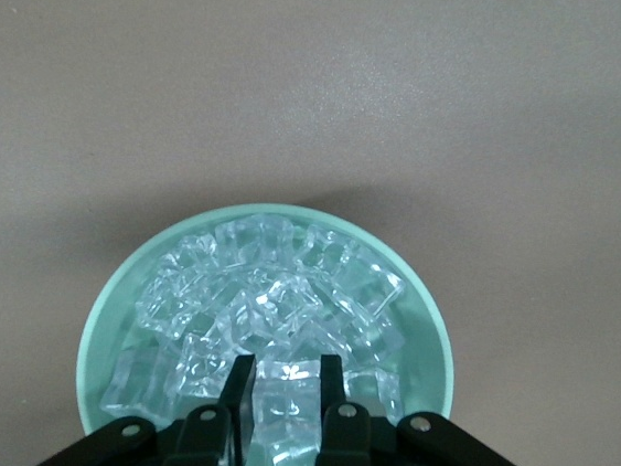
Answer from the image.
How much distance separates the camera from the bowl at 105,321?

15.4 cm

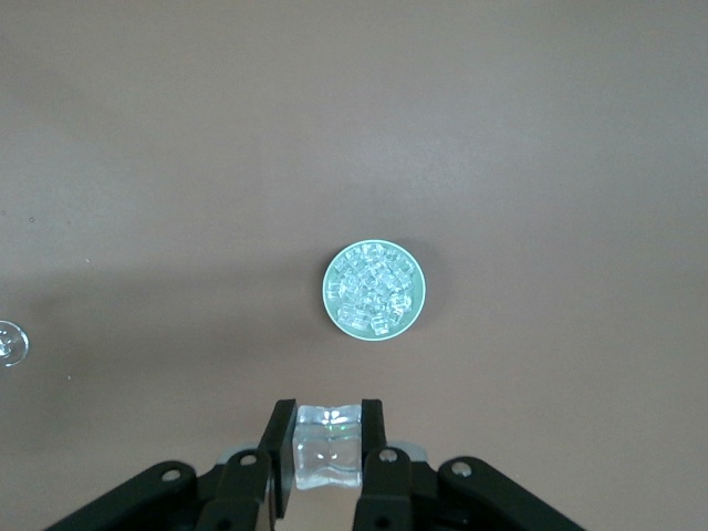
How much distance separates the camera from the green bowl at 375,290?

58.2 cm

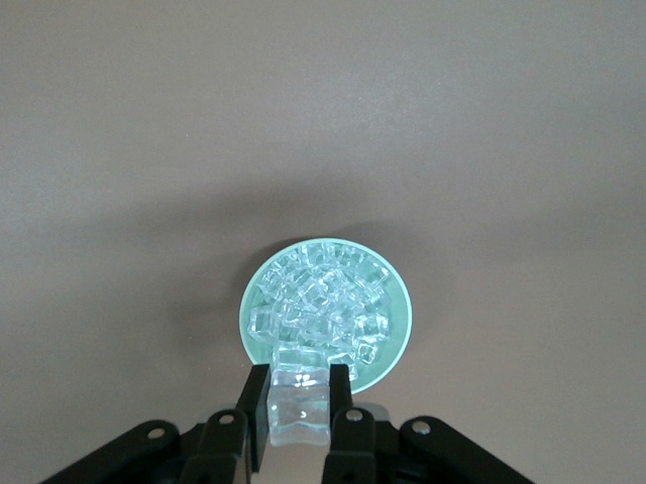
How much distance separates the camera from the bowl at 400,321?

31.7 cm

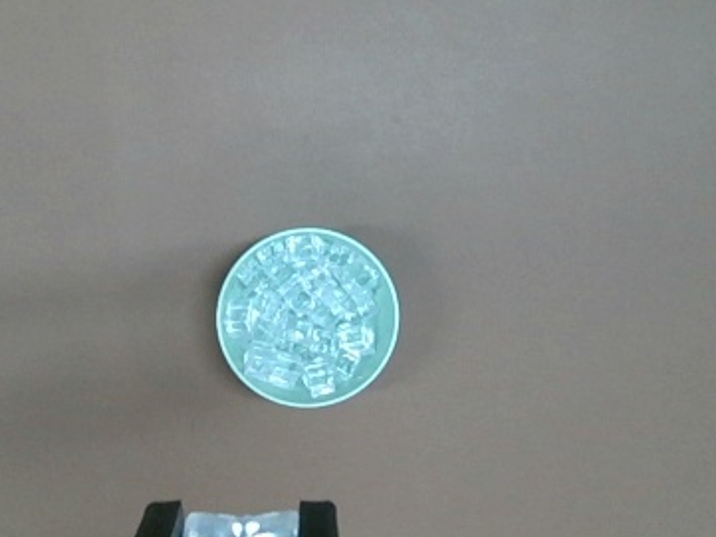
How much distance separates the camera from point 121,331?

60.4 cm

